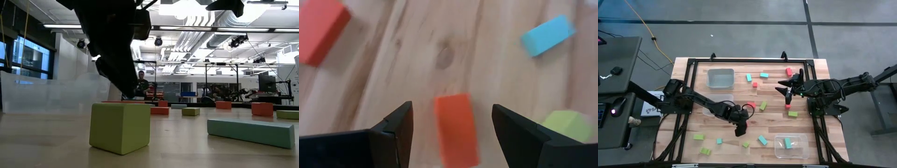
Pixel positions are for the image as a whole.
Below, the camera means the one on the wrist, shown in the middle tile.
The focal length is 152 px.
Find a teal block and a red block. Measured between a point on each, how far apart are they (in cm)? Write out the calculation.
Teal block: at (546, 34), depth: about 17.0 cm
Red block: at (456, 130), depth: about 12.6 cm
Gap in the image plane: about 14.1 cm
Depth gap = 17.0 - 12.6 = 4.4 cm
Distance = sqrt(gap in the image plane^2 + depth gap^2) = sqrt(14.1^2 + 4.4^2) = 14.8 cm
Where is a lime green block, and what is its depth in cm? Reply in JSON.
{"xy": [566, 125], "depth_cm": 15.1}
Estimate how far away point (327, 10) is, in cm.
12.5
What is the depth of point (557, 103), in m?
0.179
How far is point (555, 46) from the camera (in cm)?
18.8
